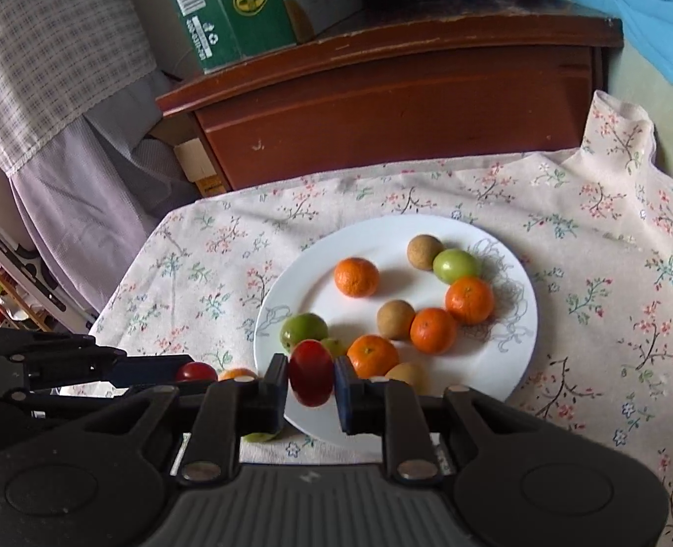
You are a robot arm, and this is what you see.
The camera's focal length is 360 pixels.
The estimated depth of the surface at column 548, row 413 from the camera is 0.181 meters.
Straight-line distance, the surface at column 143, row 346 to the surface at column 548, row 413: 0.343 meters.
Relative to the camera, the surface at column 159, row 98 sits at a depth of 0.346 meters.
